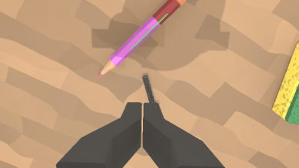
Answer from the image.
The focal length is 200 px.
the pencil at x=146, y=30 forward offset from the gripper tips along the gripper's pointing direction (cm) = 6.5
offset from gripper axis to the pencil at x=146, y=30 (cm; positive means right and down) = [0.2, -4.7]
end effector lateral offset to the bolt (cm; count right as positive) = 0.5
